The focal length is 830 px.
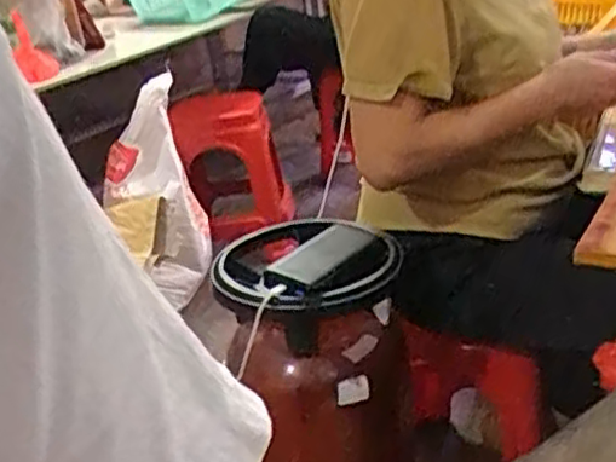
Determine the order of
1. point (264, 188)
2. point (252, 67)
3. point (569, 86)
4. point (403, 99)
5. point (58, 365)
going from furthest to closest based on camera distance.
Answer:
point (252, 67)
point (264, 188)
point (569, 86)
point (403, 99)
point (58, 365)

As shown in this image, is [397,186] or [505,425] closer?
[397,186]

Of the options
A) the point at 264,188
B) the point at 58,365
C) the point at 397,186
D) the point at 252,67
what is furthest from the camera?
the point at 252,67

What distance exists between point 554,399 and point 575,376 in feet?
0.197

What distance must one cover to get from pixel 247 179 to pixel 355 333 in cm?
132.7

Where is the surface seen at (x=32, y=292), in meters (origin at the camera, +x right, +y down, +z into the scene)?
(-0.065, 0.014, 0.199)

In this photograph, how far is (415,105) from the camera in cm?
89.7

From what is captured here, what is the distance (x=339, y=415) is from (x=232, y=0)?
1.579 m

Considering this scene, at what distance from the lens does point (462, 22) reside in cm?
88.9

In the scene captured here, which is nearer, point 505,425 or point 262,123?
point 505,425

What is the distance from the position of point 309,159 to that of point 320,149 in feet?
0.197

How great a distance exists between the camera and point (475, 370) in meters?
1.265

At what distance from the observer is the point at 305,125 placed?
293.5 cm

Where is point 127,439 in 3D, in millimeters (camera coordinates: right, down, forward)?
(-48, 56, 222)

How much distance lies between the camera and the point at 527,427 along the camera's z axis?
1254mm

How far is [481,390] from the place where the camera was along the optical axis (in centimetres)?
129.2

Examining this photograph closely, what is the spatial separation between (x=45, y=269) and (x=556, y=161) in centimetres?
86.4

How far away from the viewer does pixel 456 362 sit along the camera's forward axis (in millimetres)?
1281

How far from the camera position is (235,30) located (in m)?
2.538

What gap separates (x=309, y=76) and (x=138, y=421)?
2.549 metres

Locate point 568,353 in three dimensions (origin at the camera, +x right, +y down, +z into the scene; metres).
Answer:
(0.361, 0.170, 1.136)

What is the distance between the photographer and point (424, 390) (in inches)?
54.70

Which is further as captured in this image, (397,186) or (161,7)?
(161,7)
